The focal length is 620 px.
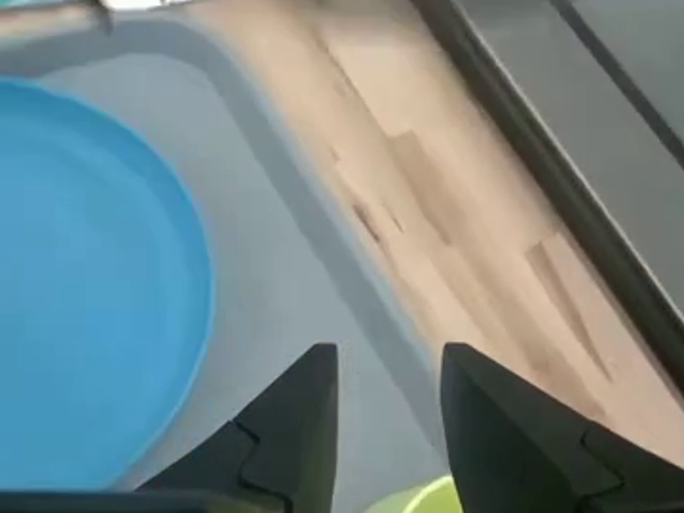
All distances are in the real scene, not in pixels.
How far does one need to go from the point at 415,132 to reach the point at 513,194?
88mm

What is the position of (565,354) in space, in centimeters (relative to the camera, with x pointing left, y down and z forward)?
(-15.0, 6.6, 41.9)

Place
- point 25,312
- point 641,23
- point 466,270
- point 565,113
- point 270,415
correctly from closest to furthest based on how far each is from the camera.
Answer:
point 270,415, point 25,312, point 466,270, point 565,113, point 641,23

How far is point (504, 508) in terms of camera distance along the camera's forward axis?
77 millimetres

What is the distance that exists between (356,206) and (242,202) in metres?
0.08

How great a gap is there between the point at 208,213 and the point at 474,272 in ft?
0.60

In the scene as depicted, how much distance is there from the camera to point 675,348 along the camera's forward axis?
435 millimetres

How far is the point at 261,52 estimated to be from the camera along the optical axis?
0.46 meters

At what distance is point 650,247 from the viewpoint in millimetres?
1698

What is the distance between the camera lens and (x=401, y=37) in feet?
1.66

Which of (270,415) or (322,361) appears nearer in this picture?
(270,415)

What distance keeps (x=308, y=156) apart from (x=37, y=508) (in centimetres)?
40.1

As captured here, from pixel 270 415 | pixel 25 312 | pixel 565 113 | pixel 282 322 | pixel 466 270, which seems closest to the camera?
pixel 270 415

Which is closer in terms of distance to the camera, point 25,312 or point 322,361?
point 322,361

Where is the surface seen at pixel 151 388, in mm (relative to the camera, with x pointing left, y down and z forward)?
(97, 67, 313)

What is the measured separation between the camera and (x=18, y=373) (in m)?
0.31

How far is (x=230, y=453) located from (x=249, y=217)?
1.099ft

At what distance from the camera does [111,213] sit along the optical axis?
1.178 feet

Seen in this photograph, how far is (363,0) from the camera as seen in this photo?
512 mm

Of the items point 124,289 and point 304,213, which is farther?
point 304,213

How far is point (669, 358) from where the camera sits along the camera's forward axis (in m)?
0.44

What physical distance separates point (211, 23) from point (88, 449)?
0.31 metres

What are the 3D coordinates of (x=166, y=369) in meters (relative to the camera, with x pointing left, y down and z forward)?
(0.091, 0.059, 0.319)
